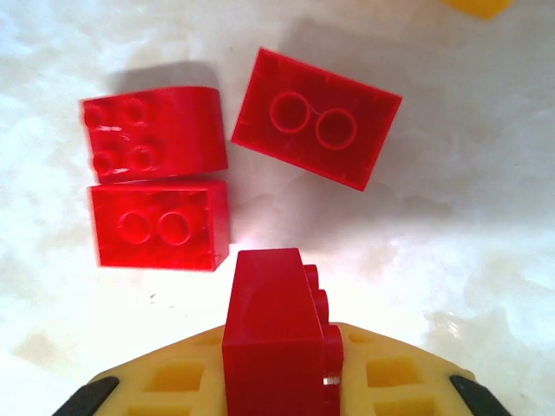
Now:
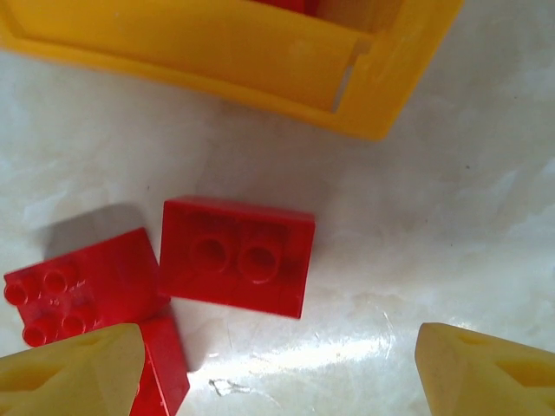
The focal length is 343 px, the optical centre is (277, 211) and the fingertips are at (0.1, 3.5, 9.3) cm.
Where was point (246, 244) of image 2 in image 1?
[327, 109]
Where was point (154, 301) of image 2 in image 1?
[214, 162]
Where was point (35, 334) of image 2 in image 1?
[102, 162]
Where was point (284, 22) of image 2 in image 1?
out of view
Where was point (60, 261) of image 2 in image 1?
[140, 95]
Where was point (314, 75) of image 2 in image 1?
out of view
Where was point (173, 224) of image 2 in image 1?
[263, 73]
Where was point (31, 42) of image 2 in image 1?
out of view
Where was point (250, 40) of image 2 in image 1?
out of view
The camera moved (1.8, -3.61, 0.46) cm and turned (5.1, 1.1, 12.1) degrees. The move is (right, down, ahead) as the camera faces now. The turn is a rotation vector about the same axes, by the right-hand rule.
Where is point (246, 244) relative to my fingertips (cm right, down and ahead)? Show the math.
In image 1: (327, 109)
Lens distortion: small
With the camera's turn undone = (327, 109) rotated by (-5.1, -1.1, -12.1) degrees = (301, 134)
Shift in y = 134 - 244 = -110 px
Pixels from centre = 134 - 211 = -77 px
Depth = (focal length · move down - pixels from centre · move ahead) / shift = (343 · (-3.61) - (-77) · 0.46) / (-110) = (-1238.23 - (-35.42)) / (-110) = -1202.81 / (-110) = 10.9 cm
Right of the camera = (x - centre x) · depth / focal length = (246 - 277) · 10.9 / 343 = -1.0 cm
Down from the camera = (y - centre y) · depth / focal length = (244 - 211) · 10.9 / 343 = 1.0 cm
Offset = (right, down, depth) - fingertips = (-1.0, 1.0, 10.9) - (0.1, 3.5, 9.3) = (-1.1, -2.5, 1.6) cm
Between the fingers? no
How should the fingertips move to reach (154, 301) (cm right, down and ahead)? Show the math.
In image 1: (214, 162)
Lens distortion: small
With the camera's turn undone = (214, 162) rotated by (-5.1, -1.1, -12.1) degrees = (202, 207)
Shift in y = 207 - 301 = -94 px
Pixels from centre = 207 - 211 = -4 px
Depth = (focal length · move down - pixels from centre · move ahead) / shift = (343 · (-3.61) - (-4) · 0.46) / (-94) = (-1238.23 - (-1.84)) / (-94) = -1236.39 / (-94) = 13.2 cm
Right of the camera = (x - centre x) · depth / focal length = (154 - 277) · 13.2 / 343 = -4.7 cm
Down from the camera = (y - centre y) · depth / focal length = (301 - 211) · 13.2 / 343 = 3.5 cm
Offset = (right, down, depth) - fingertips = (-4.7, 3.5, 13.2) - (0.1, 3.5, 9.3) = (-4.8, 0.0, 3.9) cm
Between the fingers? no
